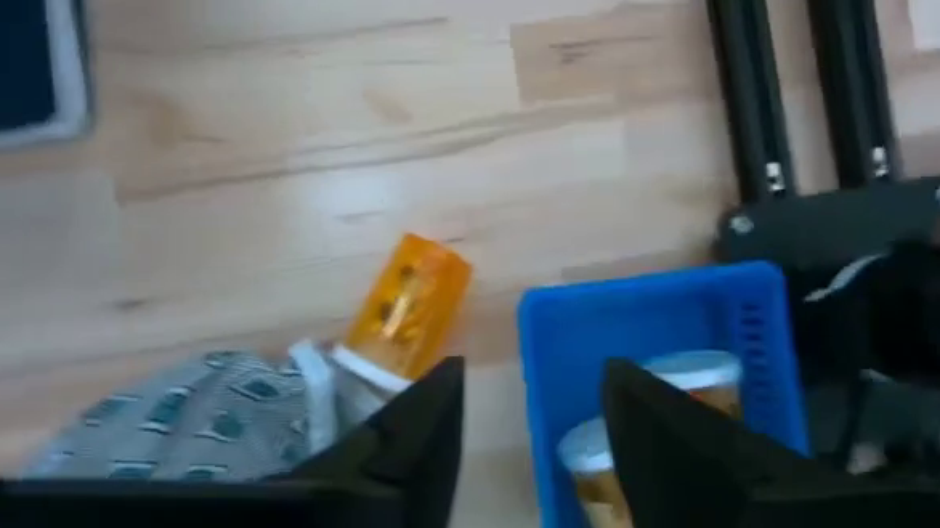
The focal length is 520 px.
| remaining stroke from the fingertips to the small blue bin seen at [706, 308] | 15 centimeters |
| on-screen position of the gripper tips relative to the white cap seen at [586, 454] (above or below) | Above |
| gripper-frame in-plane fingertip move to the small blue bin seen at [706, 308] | Right 10 centimeters; down 5 centimeters |
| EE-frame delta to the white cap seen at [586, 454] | Right 3 centimeters; down 9 centimeters; forward 9 centimeters |
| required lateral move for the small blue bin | Right |
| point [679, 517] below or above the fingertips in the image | Below |
